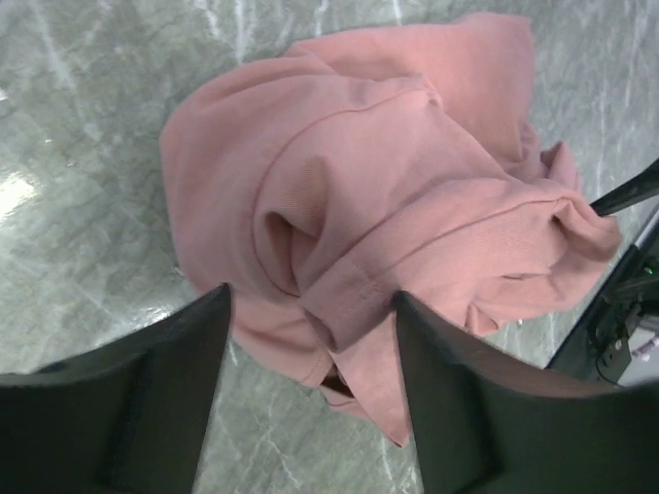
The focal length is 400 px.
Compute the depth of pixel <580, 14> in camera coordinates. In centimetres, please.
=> That's 33.2 cm.
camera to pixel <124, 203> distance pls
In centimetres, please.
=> About 18.4 cm from the camera.
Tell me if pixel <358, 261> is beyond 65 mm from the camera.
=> Yes
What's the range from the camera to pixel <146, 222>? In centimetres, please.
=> 19.0 cm or so.
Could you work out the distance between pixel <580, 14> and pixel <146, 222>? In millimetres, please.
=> It comes to 376 mm.
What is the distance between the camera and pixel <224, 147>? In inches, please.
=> Roughly 6.8 in.
